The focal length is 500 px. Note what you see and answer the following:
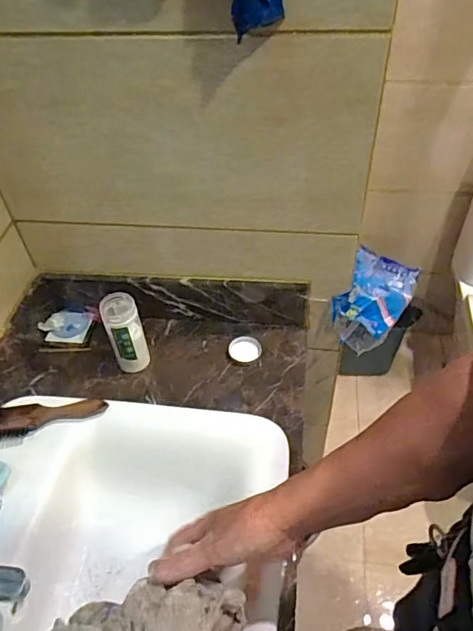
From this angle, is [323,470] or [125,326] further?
[125,326]

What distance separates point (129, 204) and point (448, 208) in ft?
3.136

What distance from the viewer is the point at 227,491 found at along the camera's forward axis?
69.3 cm

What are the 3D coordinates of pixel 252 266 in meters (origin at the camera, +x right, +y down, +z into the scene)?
(0.029, -0.086, 0.868)

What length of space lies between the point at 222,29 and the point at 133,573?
28.41 inches

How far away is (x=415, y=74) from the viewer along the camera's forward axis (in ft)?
3.753

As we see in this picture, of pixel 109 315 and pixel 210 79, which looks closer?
pixel 210 79

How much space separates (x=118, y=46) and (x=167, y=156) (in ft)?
0.512

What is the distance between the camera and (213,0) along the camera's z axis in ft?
1.911

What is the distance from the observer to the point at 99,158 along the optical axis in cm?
75.0

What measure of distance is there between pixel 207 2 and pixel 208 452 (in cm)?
56.9

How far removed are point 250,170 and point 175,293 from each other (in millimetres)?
283

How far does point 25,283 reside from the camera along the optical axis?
928 millimetres

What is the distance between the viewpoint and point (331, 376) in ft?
3.473

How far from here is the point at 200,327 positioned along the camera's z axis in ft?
3.118

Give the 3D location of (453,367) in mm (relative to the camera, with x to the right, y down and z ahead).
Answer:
(198, 48, 454)

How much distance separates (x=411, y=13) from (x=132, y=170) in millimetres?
739

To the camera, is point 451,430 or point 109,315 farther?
point 109,315

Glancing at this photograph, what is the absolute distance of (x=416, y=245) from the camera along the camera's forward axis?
143.7 cm

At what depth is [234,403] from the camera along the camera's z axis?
0.838m

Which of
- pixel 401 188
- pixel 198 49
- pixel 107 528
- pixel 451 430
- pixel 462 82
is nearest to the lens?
pixel 451 430

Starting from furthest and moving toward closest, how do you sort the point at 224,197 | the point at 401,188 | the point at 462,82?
the point at 401,188 > the point at 462,82 > the point at 224,197

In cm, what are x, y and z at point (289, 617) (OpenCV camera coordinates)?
(6.5, 37.3, 61.5)
